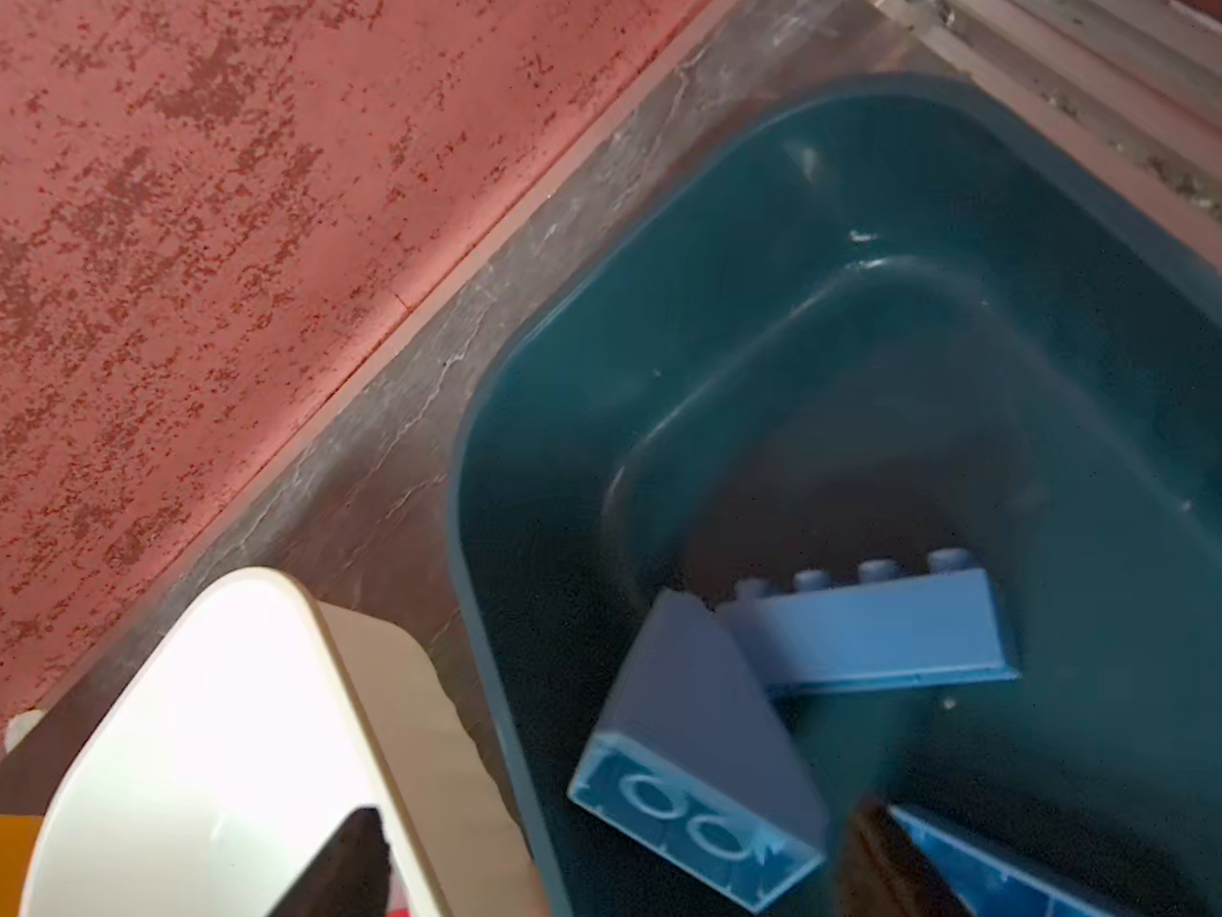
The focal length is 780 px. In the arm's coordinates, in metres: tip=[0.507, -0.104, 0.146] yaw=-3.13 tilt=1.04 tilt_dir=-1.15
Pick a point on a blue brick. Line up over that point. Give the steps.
Blue brick: pixel (689, 772)
Going straight down, the gripper lands at: (885, 831)
Error right in the image ≈ -0.021 m
Error up in the image ≈ 0.011 m
Image right, in the arm's axes = (cos(yaw), sin(yaw)) = (cos(-3.13), sin(-3.13)) = (-1.000, -0.012)
Image up, in the arm's axes = (-sin(yaw), cos(yaw)) = (0.012, -1.000)
Move = error right × image right + error up × image up = -0.021 × (-1.000, -0.012) + 0.011 × (0.012, -1.000) = (0.021, -0.011) m
Target = tip + move = (0.507, -0.104) + (0.021, -0.011) = (0.528, -0.115) m
Distance to move = √(0.021² + (-0.011)²) = 0.024 m
Lined up to begin with (within 0.02 m)? 0.024 ≥ 0.02, so no
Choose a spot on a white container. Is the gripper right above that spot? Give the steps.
White container: pixel (283, 719)
Going straight down, the gripper lands at: (885, 831)
Error right in the image ≈ -0.219 m
Error up in the image ≈ 0.037 m
Image right, in the arm's axes = (cos(yaw), sin(yaw)) = (cos(-3.13), sin(-3.13)) = (-1.000, -0.012)
Image up, in the arm's axes = (-sin(yaw), cos(yaw)) = (0.012, -1.000)
Move = error right × image right + error up × image up = -0.219 × (-1.000, -0.012) + 0.037 × (0.012, -1.000) = (0.219, -0.034) m
Target = tip + move = (0.507, -0.104) + (0.219, -0.034) = (0.726, -0.138) m
Distance to move = √(0.219² + (-0.034)²) = 0.222 m
Lined up (within 0.02 m)? 0.222 ≥ 0.02, so no
